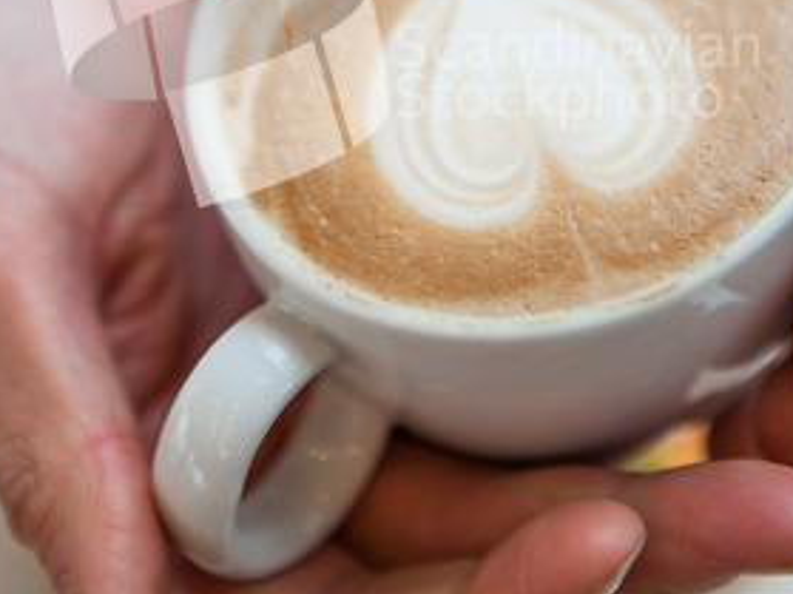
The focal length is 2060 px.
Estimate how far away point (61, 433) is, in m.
0.284
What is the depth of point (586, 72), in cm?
28.2
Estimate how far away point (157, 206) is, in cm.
33.4
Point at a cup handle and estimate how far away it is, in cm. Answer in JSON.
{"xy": [237, 439], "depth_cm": 26.1}
